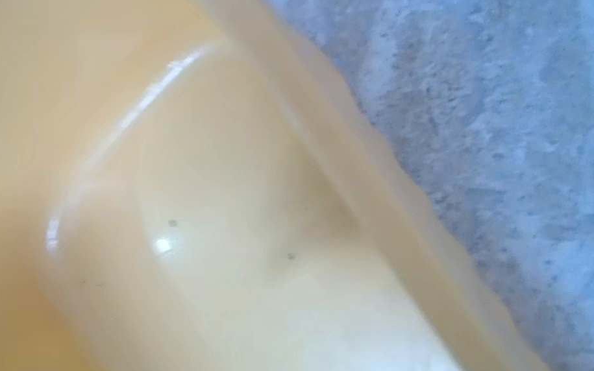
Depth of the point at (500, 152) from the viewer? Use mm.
109 millimetres.
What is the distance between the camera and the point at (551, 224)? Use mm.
108 millimetres.
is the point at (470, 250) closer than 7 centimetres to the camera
No.
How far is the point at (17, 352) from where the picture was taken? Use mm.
153 millimetres.
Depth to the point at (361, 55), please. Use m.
0.115 metres.
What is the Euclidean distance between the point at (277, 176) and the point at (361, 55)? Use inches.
1.6 inches.
